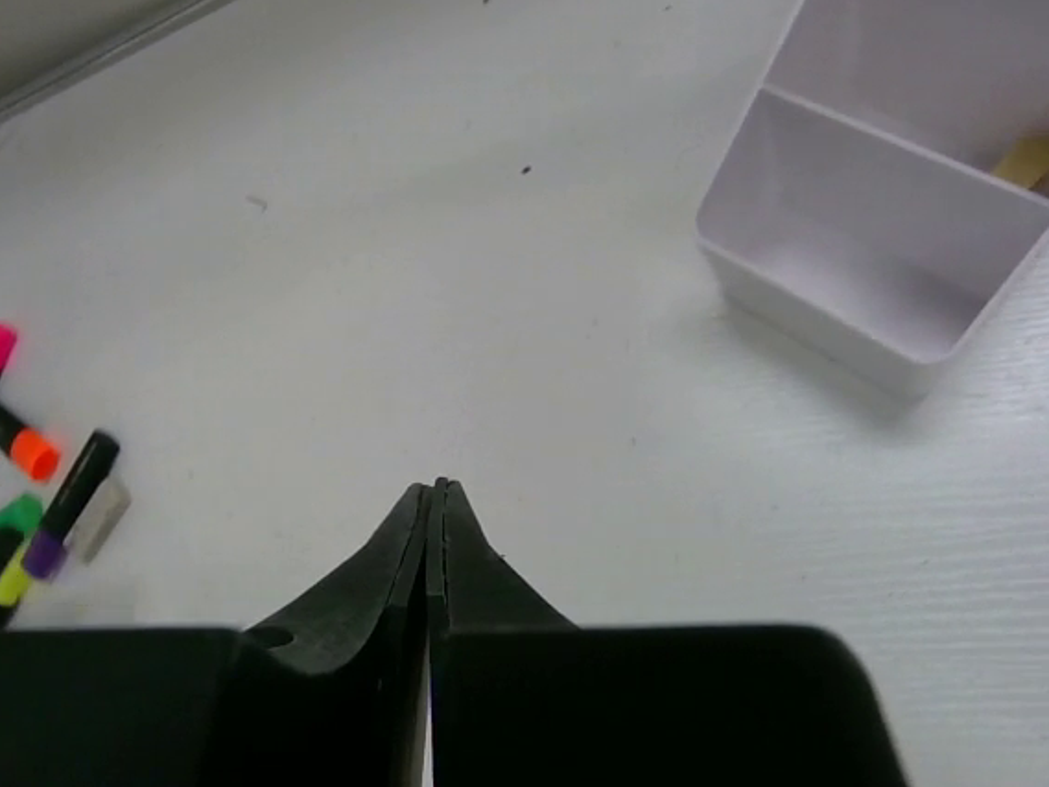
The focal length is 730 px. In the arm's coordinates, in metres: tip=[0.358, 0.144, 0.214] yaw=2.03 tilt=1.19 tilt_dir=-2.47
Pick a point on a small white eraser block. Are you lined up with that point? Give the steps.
Small white eraser block: at (109, 504)
Spot straight below the gripper: (660, 550)
Error right in the picture ~ -0.336 m
Error up in the picture ~ 0.039 m
Picture right, in the arm's axes = (cos(yaw), sin(yaw)) = (cos(2.03), sin(2.03)) = (-0.443, 0.896)
Picture up, in the arm's axes = (-sin(yaw), cos(yaw)) = (-0.896, -0.443)
Move = error right * picture right + error up * picture up = -0.336 * (-0.443, 0.896) + 0.039 * (-0.896, -0.443) = (0.114, -0.318) m
Target = tip + move = (0.358, 0.144) + (0.114, -0.318) = (0.472, -0.174) m
Distance to move = sqrt(0.114**2 + (-0.318)**2) = 0.338 m
Lined up (within 0.02 m)? 0.338 >= 0.02, so no
